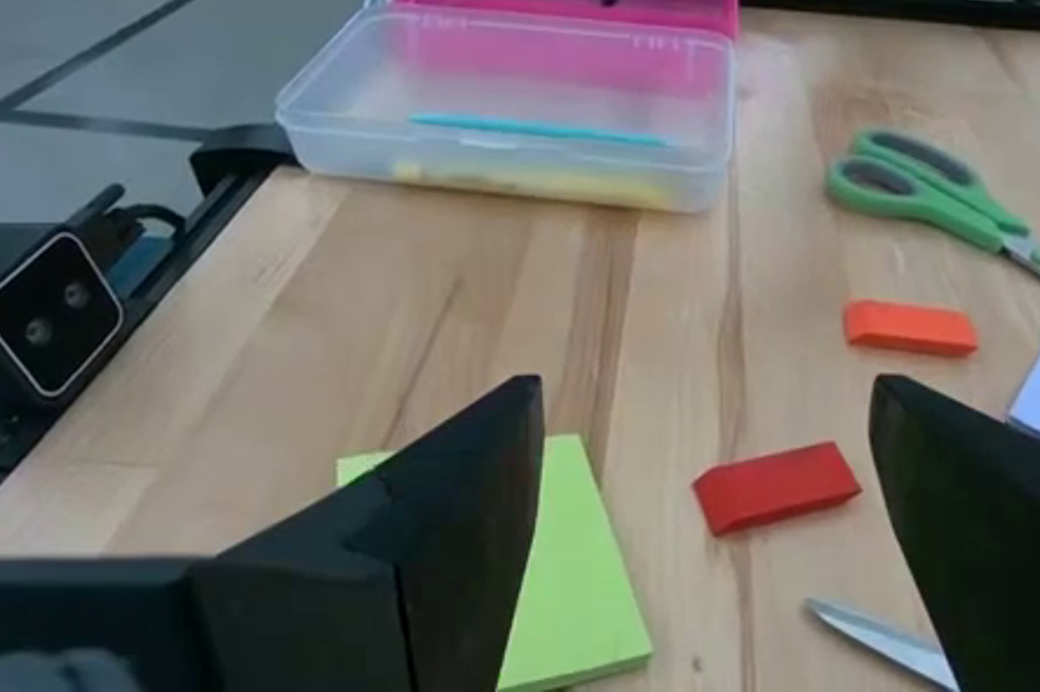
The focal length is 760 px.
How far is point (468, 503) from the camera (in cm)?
7.2
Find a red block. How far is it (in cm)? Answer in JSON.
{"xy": [778, 482], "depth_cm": 23.9}
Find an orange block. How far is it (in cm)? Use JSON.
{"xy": [909, 327], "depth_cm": 29.9}
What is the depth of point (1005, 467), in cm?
7.5
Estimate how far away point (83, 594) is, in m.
0.035
